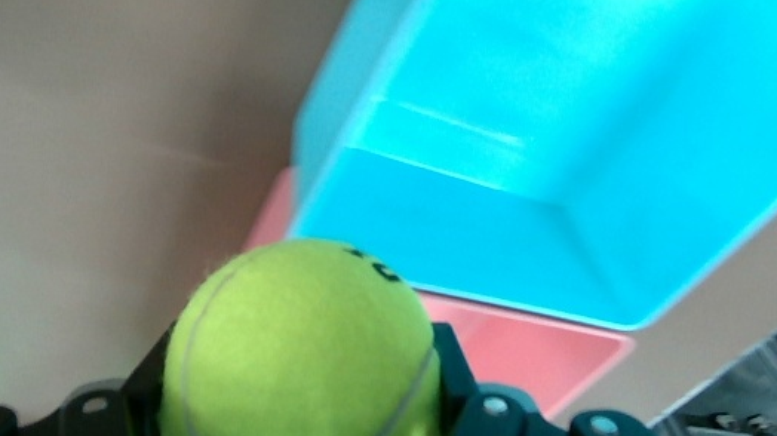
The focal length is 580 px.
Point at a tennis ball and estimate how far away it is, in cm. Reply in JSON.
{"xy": [301, 380], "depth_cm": 10.7}
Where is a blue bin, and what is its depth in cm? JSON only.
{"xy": [565, 100], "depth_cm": 37.1}
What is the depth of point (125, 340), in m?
0.452
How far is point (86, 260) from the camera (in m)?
0.394
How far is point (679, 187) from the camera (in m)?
0.344
